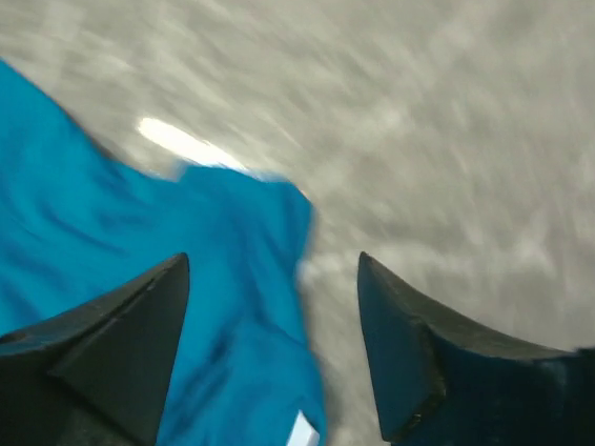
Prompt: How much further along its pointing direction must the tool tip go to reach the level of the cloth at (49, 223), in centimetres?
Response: 11.5cm

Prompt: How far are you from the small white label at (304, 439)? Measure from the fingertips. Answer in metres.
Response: 0.166m

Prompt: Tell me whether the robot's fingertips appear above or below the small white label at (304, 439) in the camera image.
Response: above

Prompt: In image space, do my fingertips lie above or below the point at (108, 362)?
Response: above

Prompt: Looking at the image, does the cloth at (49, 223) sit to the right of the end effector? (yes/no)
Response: no

